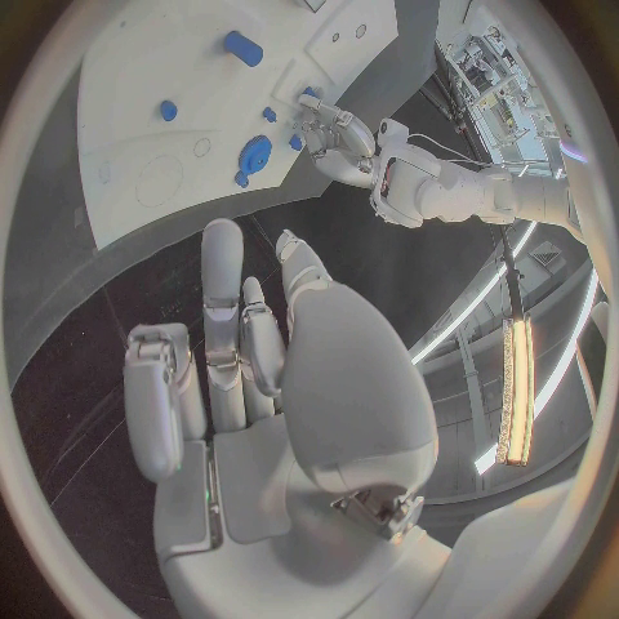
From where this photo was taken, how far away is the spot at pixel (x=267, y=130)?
219mm.
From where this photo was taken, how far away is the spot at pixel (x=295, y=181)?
459mm.
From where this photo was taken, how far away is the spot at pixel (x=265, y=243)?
954mm.
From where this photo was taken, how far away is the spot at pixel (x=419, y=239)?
900mm.
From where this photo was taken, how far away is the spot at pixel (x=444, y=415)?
2060mm.
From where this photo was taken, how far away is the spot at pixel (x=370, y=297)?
1068mm.
